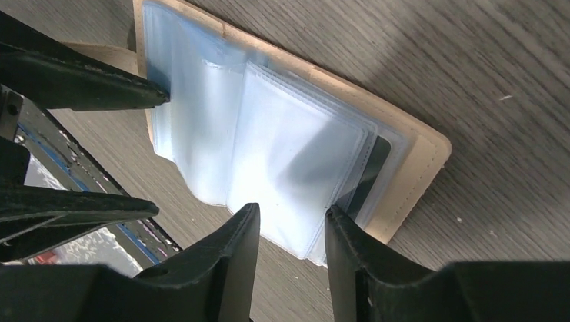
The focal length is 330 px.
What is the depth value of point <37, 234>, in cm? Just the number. 16.4
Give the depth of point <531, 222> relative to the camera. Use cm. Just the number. 11.0
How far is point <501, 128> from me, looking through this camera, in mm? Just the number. 102
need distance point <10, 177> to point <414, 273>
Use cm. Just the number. 19.7
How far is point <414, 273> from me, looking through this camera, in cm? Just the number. 7.2
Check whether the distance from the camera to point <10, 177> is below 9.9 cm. Nope.
